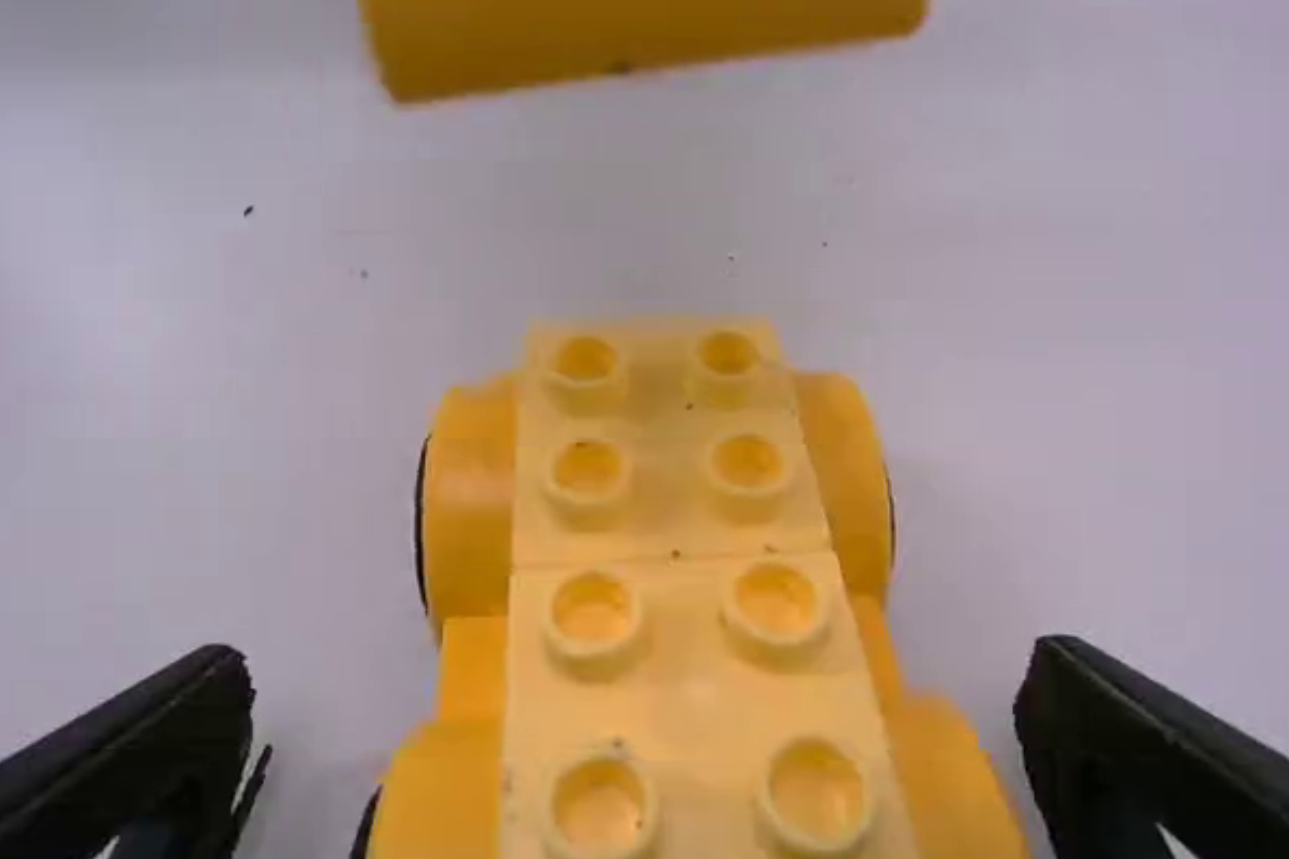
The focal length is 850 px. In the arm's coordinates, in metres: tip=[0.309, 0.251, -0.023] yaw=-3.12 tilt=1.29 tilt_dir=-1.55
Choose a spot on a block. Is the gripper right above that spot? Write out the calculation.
Block: pixel (659, 428)
Going straight down, the gripper lands at: (641, 689)
Offset right in the picture ≈ 0.001 m
Offset up in the picture ≈ 0.019 m
Picture right, in the arm's axes = (cos(yaw), sin(yaw)) = (cos(-3.12), sin(-3.12)) = (-1.000, -0.022)
Picture up, in the arm's axes = (-sin(yaw), cos(yaw)) = (0.022, -1.000)
Move = offset right × picture right + offset up × picture up = 0.001 × (-1.000, -0.022) + 0.019 × (0.022, -1.000) = (-0.001, -0.019) m
New position = tip + move = (0.309, 0.251) + (-0.001, -0.019) = (0.308, 0.232) m
Length of the move = √((-0.001)² + (-0.019)²) = 0.019 m
Lined up (within 0.02 m)? 0.019 < 0.02, so yes
